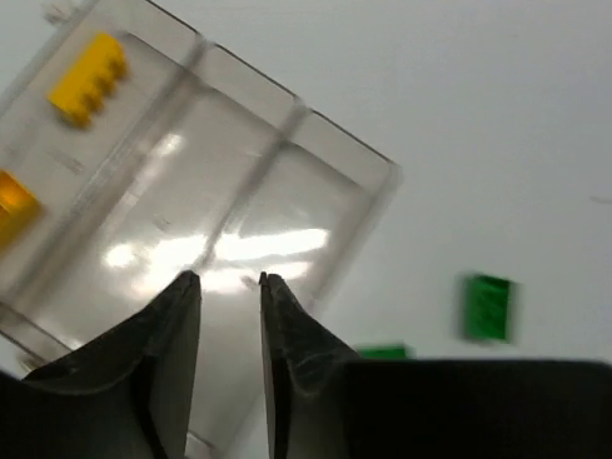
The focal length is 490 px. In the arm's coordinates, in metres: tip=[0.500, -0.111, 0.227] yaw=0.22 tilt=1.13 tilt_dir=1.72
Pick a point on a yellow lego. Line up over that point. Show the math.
Yellow lego: pixel (90, 79)
Going straight down, the gripper lands at: (200, 320)
Offset right in the image ≈ -0.082 m
Offset up in the image ≈ 0.162 m
Image right, in the arm's axes = (cos(yaw), sin(yaw)) = (cos(0.22), sin(0.22)) = (0.976, 0.218)
Image up, in the arm's axes = (-sin(yaw), cos(yaw)) = (-0.218, 0.976)
Move = offset right × image right + offset up × image up = -0.082 × (0.976, 0.218) + 0.162 × (-0.218, 0.976) = (-0.115, 0.140) m
Target = tip + move = (0.500, -0.111) + (-0.115, 0.140) = (0.385, 0.029) m
Length of the move = √((-0.115)² + 0.140²) = 0.181 m
Lined up before the move (within 0.02 m)? 0.181 ≥ 0.02, so no
